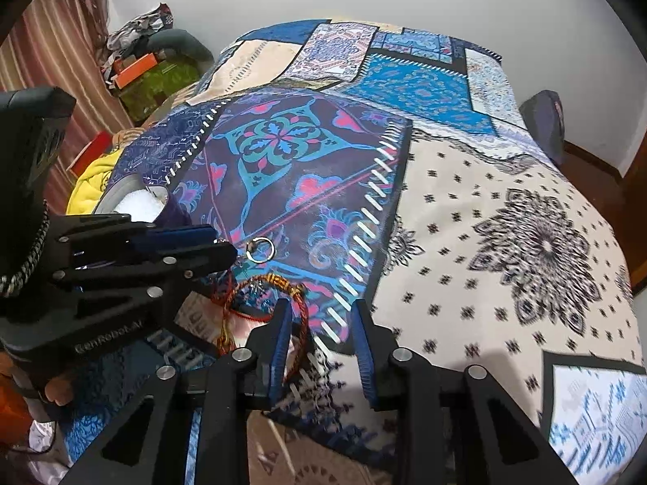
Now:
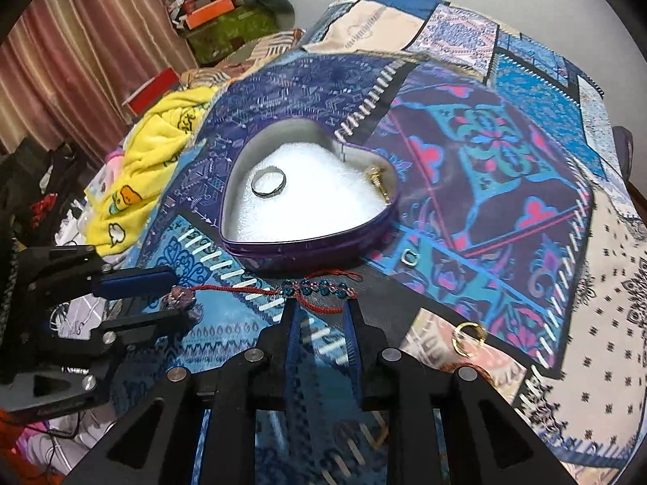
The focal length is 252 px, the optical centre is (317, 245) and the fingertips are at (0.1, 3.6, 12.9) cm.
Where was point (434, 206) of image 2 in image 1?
[216, 212]
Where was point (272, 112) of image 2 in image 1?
[135, 170]
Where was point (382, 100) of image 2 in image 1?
[202, 140]
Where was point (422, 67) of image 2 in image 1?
[243, 98]
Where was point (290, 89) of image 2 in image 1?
[151, 148]
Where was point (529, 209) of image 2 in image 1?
[301, 187]
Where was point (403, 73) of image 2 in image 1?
[222, 110]
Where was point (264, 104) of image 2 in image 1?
[132, 165]
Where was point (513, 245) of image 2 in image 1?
[286, 225]
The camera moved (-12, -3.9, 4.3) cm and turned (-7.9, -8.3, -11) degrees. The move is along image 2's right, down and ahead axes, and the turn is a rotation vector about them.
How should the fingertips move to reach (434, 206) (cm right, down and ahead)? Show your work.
Same point in image 1: (216, 212)
Lens distortion: too large to triangulate
Depth by eye ≈ 15.0 cm
Right of the camera ≈ 7.6 cm
Down from the camera ≈ -2.6 cm
From the fingertips = (right, down, depth) - fingertips = (7.6, -2.6, 15.0) - (0.1, 3.6, 12.9) = (7.5, -6.2, 2.1) cm
Between the fingers? no
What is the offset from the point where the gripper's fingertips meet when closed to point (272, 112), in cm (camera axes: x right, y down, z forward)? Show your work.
Same point in image 1: (135, 170)
Lens distortion: too large to triangulate
Depth by eye ≈ 20.9 cm
Right of the camera ≈ -4.3 cm
Down from the camera ≈ -12.5 cm
From the fingertips = (right, down, depth) - fingertips = (-4.3, -12.5, 20.9) - (0.1, 3.6, 12.9) = (-4.4, -16.1, 8.0) cm
Between the fingers? no
